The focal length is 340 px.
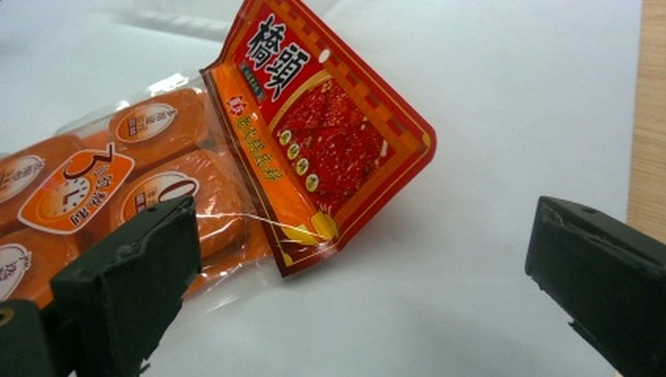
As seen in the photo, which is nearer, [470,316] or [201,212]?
[470,316]

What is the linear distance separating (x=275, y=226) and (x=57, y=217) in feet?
0.362

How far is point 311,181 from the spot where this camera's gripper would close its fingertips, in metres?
0.054

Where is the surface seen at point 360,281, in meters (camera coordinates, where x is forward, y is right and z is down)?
(0.155, 0.013, 0.043)

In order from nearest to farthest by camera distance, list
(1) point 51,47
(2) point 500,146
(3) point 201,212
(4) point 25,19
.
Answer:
1. (3) point 201,212
2. (2) point 500,146
3. (1) point 51,47
4. (4) point 25,19

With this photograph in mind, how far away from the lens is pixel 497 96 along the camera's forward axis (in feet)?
0.677

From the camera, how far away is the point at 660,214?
0.500ft

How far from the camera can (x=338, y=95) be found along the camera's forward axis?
0.531 feet

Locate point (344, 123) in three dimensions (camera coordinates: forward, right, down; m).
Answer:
(0.156, 0.006, -0.030)

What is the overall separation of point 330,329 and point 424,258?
0.053m

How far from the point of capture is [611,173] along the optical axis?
0.166 metres

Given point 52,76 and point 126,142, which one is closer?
point 126,142

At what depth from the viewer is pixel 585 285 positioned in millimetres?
71

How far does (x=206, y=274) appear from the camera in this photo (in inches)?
6.18

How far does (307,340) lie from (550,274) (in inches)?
3.90

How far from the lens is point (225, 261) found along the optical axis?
0.517ft

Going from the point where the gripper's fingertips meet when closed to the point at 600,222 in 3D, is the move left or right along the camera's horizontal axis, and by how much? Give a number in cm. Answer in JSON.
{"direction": "right", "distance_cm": 4.9}

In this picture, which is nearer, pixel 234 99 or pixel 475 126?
pixel 475 126

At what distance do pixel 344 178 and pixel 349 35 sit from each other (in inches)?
6.56

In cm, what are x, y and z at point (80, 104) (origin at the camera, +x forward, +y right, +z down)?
(27.5, -20.4, -6.8)

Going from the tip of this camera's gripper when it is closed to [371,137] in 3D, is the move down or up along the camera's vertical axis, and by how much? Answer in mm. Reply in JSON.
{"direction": "up", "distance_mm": 28}

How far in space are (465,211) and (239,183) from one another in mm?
113

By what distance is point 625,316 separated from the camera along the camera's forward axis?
0.063 meters

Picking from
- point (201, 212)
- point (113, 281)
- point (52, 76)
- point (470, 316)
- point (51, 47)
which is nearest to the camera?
point (113, 281)

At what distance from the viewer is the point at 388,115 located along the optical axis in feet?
0.465

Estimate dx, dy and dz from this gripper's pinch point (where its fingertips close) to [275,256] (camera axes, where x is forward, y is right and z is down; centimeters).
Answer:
(3.8, -3.4, 2.4)

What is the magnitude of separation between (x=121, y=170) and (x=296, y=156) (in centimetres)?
9.4
